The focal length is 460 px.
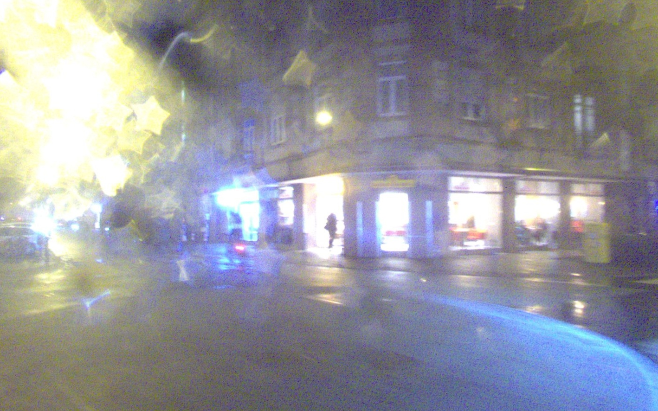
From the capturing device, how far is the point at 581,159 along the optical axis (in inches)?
873

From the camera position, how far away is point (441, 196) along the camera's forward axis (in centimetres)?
1699

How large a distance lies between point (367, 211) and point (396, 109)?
386 cm

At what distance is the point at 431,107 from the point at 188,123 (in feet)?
76.9

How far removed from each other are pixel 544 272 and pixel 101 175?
70686 mm

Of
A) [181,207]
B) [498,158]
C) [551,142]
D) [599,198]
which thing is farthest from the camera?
[181,207]

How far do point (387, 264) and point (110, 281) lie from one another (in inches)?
334

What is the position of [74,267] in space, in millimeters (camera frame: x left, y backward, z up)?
(9720, -16919, -2318)

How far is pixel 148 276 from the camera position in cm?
1283

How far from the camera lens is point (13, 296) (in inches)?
367

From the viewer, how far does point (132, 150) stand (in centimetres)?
5407

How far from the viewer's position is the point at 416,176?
55.2 feet

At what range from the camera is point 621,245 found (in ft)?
50.4

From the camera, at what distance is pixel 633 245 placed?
48.6ft

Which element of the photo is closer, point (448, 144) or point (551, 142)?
point (448, 144)

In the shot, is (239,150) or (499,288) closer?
(499,288)

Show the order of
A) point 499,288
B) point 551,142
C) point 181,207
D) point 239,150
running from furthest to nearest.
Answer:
1. point 181,207
2. point 239,150
3. point 551,142
4. point 499,288

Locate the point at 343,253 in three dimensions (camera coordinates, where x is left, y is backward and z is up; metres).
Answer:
(-0.55, -18.37, -1.86)

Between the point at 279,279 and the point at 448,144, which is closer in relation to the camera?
the point at 279,279

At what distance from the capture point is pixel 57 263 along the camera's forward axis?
19.2 m

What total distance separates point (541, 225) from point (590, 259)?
608 cm

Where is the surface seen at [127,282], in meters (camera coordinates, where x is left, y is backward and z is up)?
(5.10, -11.33, -1.91)

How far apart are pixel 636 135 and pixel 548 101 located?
7.16m
